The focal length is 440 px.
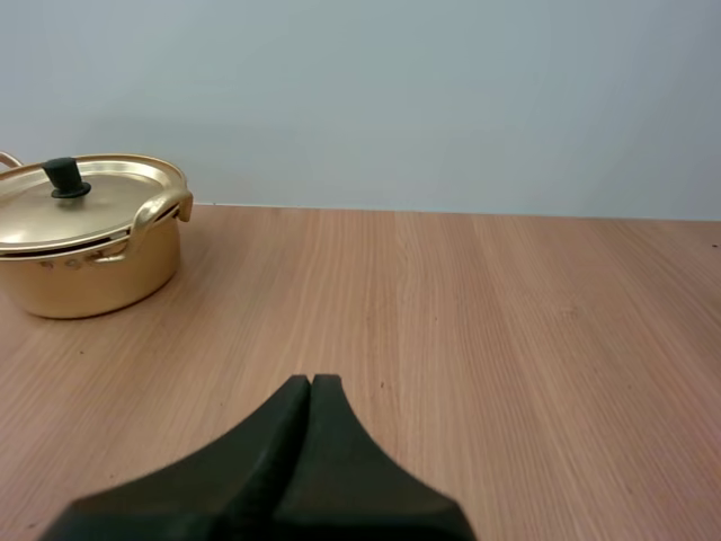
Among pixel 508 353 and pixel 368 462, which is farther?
pixel 508 353

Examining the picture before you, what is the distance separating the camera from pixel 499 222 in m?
0.464

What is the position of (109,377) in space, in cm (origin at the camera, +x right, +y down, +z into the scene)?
(-16.7, 6.7, 28.6)

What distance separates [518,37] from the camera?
0.383 m

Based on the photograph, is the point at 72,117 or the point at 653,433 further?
the point at 72,117

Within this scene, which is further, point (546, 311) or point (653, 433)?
point (546, 311)

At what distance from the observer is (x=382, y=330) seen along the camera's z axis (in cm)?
32.6

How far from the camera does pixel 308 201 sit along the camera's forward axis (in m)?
0.482

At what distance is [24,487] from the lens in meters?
0.225

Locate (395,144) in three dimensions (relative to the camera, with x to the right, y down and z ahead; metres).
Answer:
(0.033, -0.132, 0.443)

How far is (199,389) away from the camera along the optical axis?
0.279m

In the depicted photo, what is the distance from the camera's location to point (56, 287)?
0.309m

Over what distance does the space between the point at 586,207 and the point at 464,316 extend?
23.7cm

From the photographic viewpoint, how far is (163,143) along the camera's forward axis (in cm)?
45.2

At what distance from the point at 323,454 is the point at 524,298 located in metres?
0.318

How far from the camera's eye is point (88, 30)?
0.393 m

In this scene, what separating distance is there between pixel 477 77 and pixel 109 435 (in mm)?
405

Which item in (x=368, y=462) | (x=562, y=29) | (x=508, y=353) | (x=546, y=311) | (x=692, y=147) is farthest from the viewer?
(x=692, y=147)

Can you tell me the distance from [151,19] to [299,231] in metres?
0.229

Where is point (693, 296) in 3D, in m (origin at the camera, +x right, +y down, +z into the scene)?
(0.278, 0.019, 0.364)

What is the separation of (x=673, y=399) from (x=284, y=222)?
36.0 cm

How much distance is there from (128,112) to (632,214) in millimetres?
542

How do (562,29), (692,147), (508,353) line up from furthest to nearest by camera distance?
(692,147)
(562,29)
(508,353)
